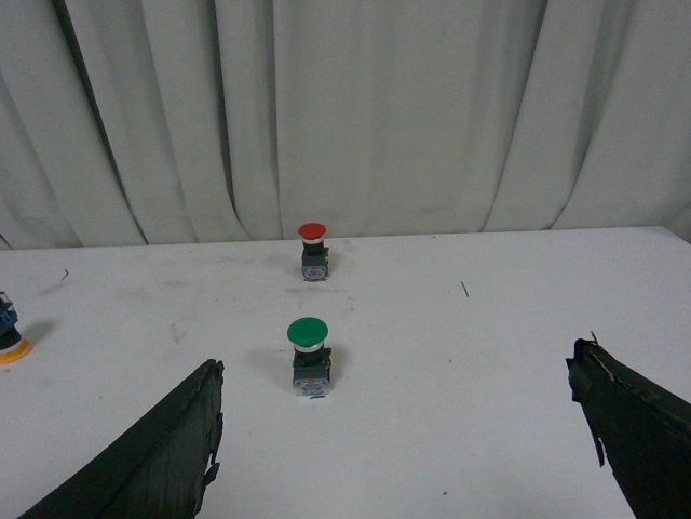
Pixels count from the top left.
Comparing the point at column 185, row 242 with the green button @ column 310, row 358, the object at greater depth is the point at column 185, row 242.
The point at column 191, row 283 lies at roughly 61.2 cm from the camera.
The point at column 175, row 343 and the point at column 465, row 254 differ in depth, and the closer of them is the point at column 175, row 343.
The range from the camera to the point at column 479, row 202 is 68.3 cm.
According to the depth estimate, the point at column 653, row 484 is 7.5 cm from the camera.
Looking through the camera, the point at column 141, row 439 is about 7.6 cm away.
